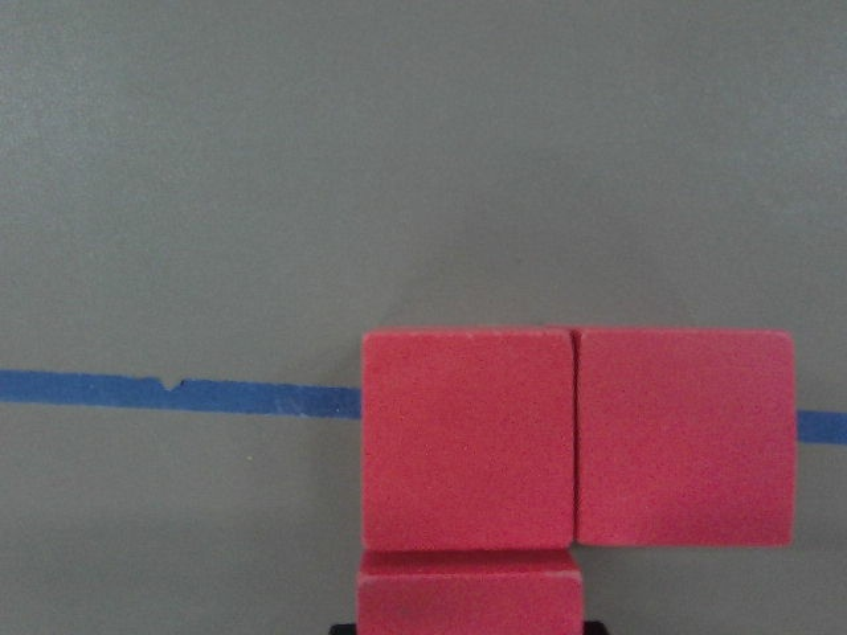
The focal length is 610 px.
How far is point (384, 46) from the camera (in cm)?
19.0
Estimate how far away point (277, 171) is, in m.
0.190
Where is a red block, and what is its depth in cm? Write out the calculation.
Pixel: (686, 416)
Edge pixels: (577, 436), (796, 437)
Size in pixels = √((796 − 577)² + (437 − 436)²) = 219 px
Physical size ≈ 5.2 cm
Distance = focal length × physical size ÷ size in pixels = 610 × 5.2 ÷ 219 = 14.5 cm
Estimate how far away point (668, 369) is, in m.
0.145
